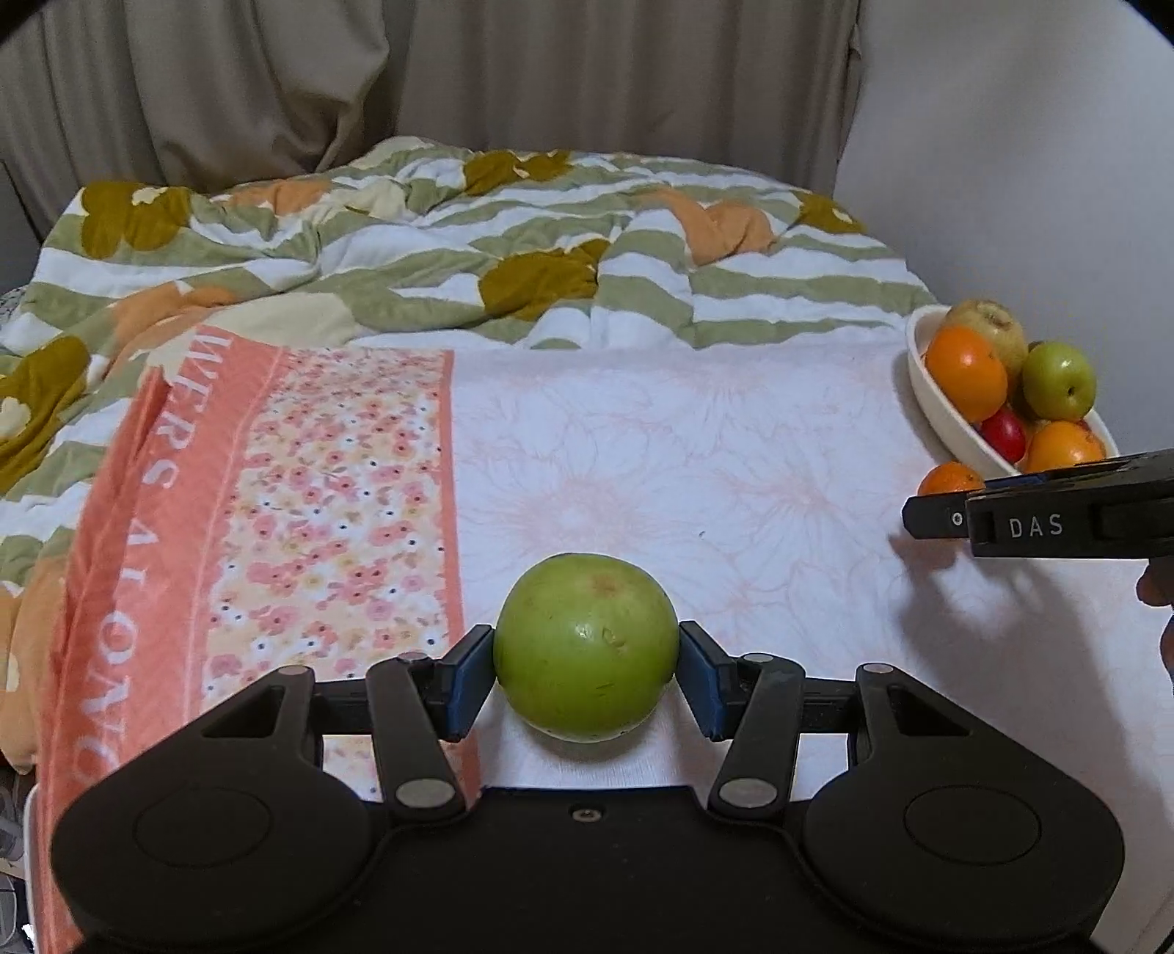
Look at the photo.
[request] I need the width of the large green apple seen at (585, 643). Report lengths in cm. Leave out the unit.
[reply] 4.7
[request] Looking at this photo, what's the depth of the large green apple seen at (585, 643) in cm? Leave out the unit.
[reply] 12.5
